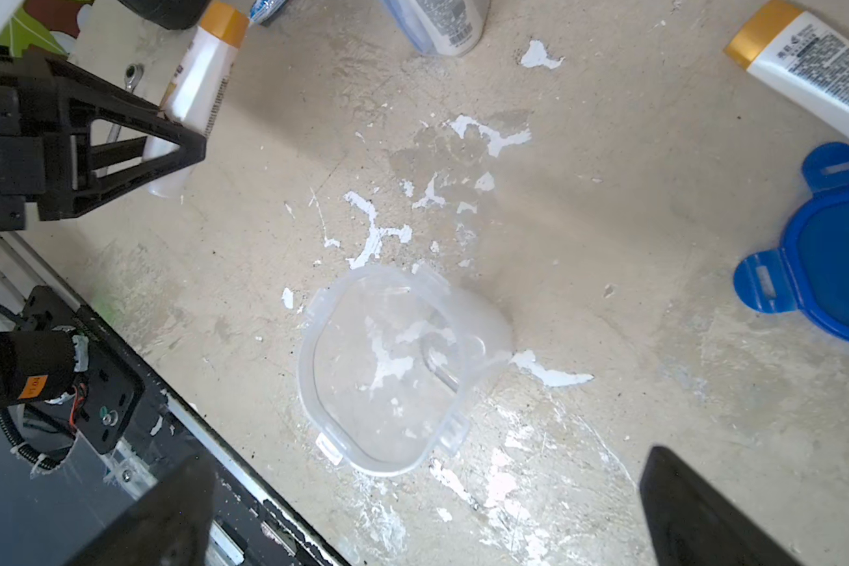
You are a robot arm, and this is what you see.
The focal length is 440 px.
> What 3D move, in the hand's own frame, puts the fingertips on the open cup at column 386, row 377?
Move the gripper 3.1 cm left, 15.8 cm down and 18.7 cm forward.
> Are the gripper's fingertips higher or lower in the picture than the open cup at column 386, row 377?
In the picture, the gripper's fingertips appear lower than the open cup at column 386, row 377.
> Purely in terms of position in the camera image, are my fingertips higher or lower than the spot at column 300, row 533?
In the camera image, the fingertips appear higher than the spot at column 300, row 533.
